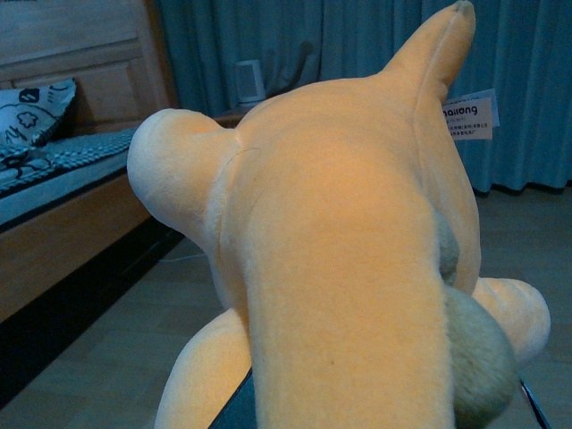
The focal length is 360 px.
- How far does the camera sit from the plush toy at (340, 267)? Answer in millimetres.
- It's roughly 60 millimetres from the lens.
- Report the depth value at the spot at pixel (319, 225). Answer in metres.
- That's 0.063 metres.
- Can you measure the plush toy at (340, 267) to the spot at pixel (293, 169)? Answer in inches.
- Somewhere around 1.0 inches.
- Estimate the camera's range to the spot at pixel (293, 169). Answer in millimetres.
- The depth is 75 millimetres.
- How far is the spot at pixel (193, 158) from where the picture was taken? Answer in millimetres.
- That's 118 millimetres.
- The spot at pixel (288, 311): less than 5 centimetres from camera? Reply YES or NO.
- NO
